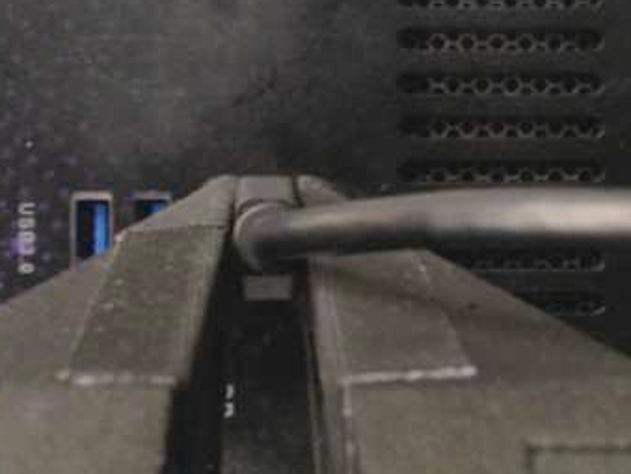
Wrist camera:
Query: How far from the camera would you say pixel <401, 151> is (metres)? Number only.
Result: 0.174
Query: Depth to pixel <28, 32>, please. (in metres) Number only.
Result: 0.170
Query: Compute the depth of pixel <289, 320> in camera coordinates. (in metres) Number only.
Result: 0.178
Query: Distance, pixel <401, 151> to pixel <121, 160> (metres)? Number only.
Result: 0.040
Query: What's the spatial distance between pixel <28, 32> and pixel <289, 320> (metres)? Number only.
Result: 0.056
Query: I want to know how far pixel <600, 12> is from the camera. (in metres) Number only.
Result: 0.176
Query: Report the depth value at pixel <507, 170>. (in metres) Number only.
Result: 0.178
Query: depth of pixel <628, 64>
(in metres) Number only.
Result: 0.177
